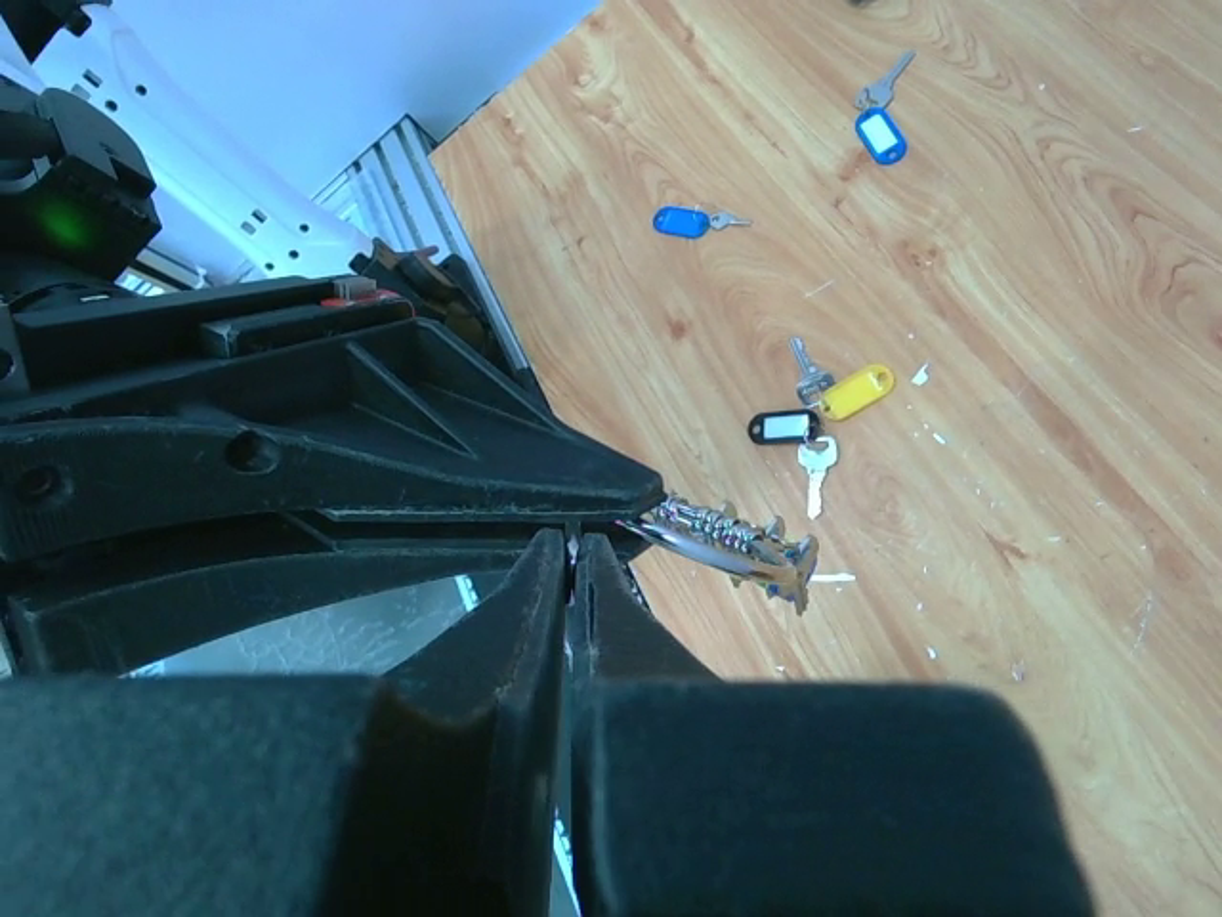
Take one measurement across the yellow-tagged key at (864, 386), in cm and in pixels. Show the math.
Real size ≈ 4.8 cm
Edge pixels: (823, 412), (890, 371)
Size in the image = √((890 − 823)² + (412 − 371)²) = 79 px
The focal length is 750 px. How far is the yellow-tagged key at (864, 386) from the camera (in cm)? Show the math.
Depth = focal length × real size ÷ size in the image = 750 × 4.8 ÷ 79 = 45.6 cm
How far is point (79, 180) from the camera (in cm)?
21.9
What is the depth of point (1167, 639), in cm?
36.9
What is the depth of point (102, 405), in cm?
13.1
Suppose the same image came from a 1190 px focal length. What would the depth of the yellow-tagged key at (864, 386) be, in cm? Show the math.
Depth = focal length × real size ÷ size in the image = 1190 × 4.8 ÷ 79 = 72.3 cm
